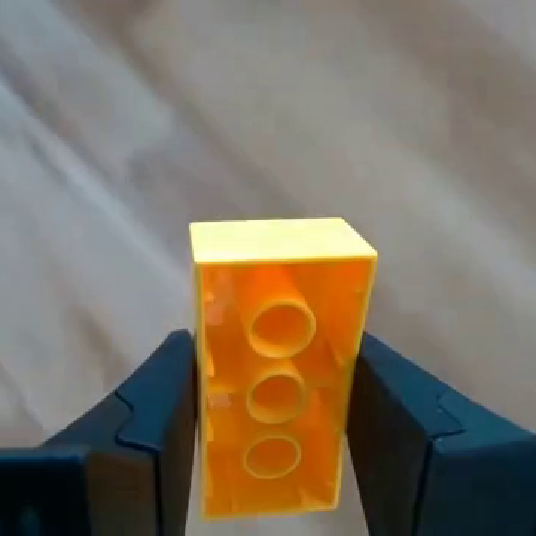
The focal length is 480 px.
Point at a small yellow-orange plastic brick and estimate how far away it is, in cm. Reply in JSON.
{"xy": [277, 358], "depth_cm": 8.6}
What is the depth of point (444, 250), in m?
0.194
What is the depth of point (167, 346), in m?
0.096
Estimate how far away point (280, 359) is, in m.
0.086
